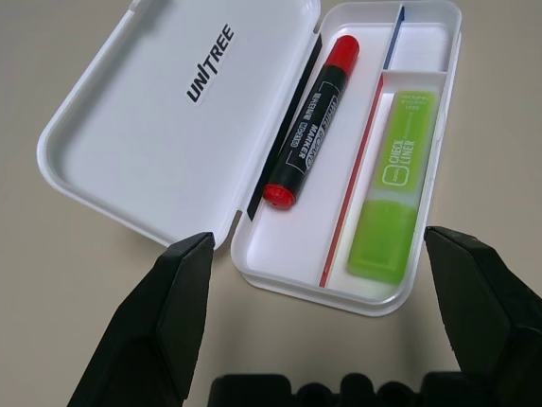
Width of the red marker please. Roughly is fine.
Approximately 17 millimeters.

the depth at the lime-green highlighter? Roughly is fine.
It's about 181 millimeters away.

